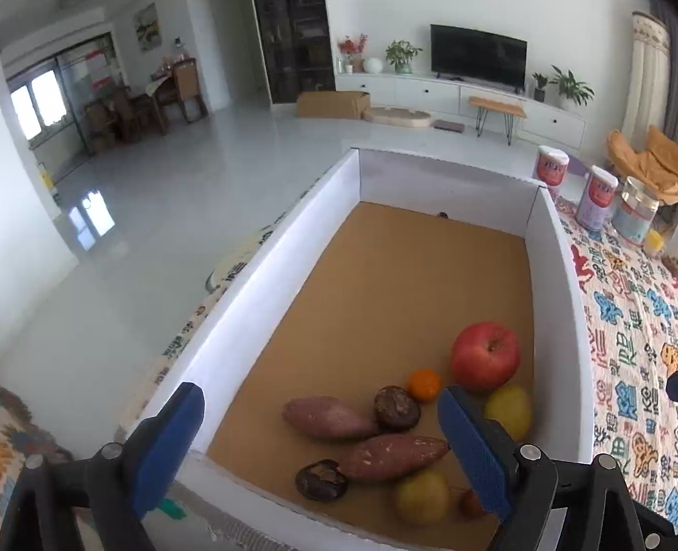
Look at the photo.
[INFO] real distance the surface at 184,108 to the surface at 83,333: 132.0 in
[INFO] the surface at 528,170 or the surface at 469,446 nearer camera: the surface at 469,446
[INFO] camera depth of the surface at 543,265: 13.1 in
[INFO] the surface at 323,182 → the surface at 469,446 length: 14.1 in
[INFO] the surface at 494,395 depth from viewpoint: 9.1 in
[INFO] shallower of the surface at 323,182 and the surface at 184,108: the surface at 323,182
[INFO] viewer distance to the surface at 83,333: 42.8 in
